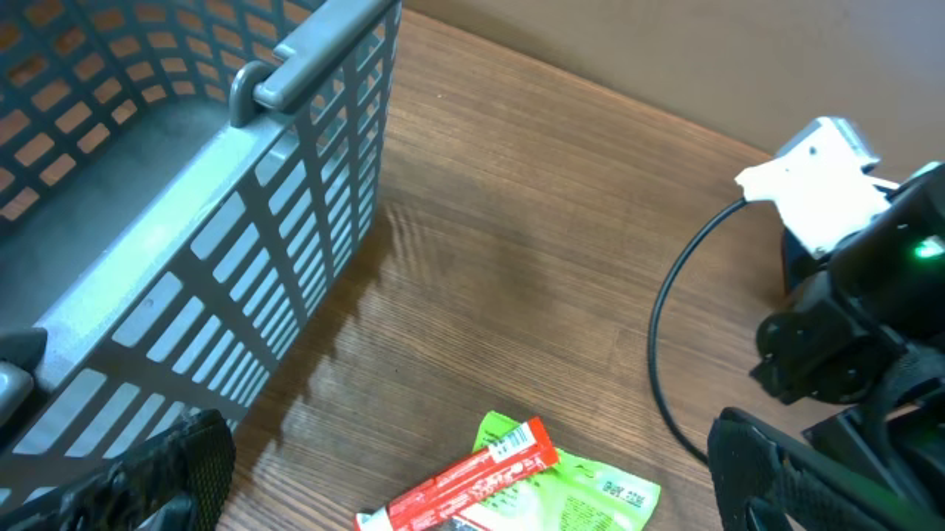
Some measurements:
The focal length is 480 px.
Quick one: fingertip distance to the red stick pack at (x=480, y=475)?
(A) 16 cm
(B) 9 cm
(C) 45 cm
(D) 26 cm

(D)

